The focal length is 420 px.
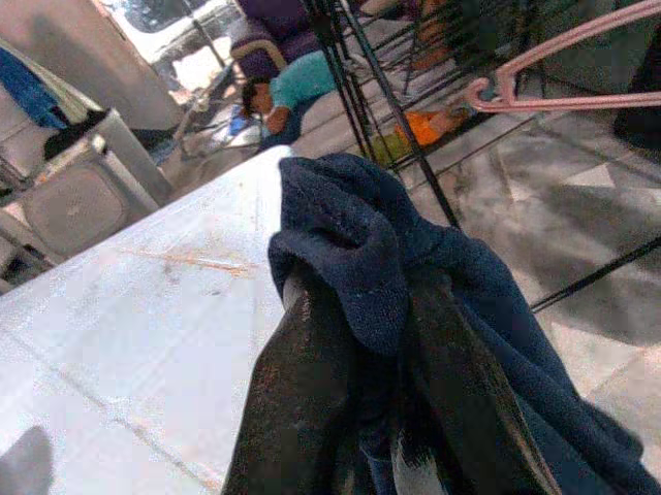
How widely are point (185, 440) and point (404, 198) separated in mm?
176

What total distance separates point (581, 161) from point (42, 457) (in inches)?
45.92

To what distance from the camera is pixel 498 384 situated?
0.199 ft

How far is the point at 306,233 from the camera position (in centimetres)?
8.2

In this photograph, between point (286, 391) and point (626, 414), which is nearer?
point (286, 391)

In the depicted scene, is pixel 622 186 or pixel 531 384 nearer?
pixel 531 384

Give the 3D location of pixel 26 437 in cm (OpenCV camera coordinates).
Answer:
(-19.1, 11.7, 25.8)

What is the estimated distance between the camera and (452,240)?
0.324 ft

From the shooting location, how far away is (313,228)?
0.08 metres

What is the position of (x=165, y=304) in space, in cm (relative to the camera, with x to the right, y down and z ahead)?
(-11.9, 3.9, 29.5)

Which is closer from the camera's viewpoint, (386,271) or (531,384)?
(386,271)

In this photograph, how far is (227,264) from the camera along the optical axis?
29.4 centimetres

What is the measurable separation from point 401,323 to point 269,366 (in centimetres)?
2.2

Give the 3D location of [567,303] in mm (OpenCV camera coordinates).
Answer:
(468, 109, 831)

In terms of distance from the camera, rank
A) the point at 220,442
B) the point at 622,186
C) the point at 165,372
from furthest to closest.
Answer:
the point at 622,186
the point at 165,372
the point at 220,442

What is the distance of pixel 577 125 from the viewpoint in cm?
111.8

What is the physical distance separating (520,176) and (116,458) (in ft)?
3.64

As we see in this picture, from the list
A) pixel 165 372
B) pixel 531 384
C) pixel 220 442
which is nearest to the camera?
pixel 531 384

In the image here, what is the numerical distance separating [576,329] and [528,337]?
2.628 feet

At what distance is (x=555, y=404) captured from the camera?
98 mm

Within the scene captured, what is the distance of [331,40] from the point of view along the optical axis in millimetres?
869

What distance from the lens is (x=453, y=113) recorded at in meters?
1.25

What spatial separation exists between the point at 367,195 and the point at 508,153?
1219 millimetres
